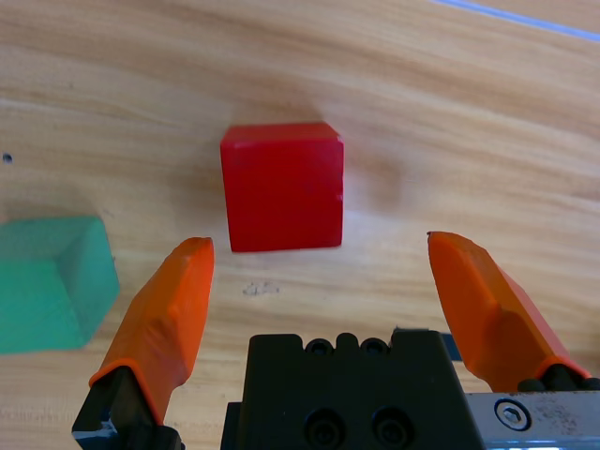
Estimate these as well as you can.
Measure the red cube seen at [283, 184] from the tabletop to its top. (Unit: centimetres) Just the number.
4
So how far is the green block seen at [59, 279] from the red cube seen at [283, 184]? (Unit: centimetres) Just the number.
9
